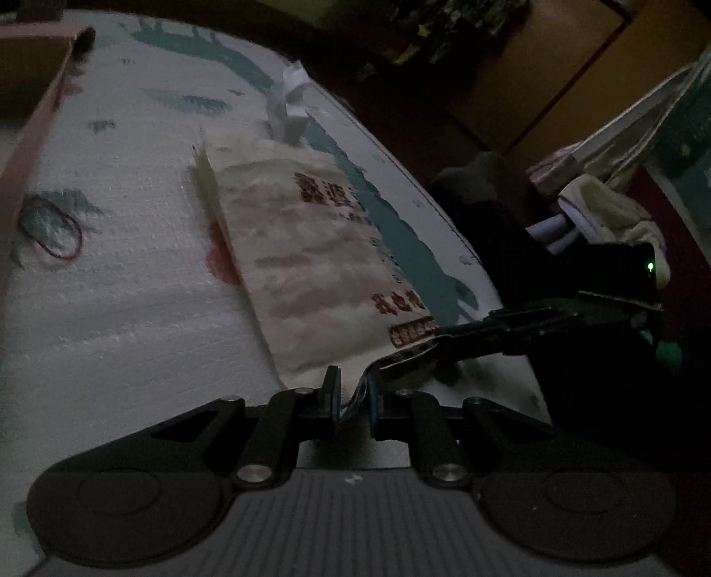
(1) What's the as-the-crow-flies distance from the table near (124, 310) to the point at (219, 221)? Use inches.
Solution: 3.3 inches
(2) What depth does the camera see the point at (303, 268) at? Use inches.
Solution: 7.9 inches
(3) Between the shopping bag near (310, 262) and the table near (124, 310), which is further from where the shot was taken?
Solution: the shopping bag
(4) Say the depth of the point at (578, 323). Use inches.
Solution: 7.5 inches
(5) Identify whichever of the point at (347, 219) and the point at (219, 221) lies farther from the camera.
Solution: the point at (347, 219)
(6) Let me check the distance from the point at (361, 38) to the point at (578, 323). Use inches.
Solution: 64.8 inches
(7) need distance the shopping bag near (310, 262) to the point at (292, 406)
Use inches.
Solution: 5.0 inches
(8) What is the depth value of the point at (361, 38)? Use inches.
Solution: 49.0 inches
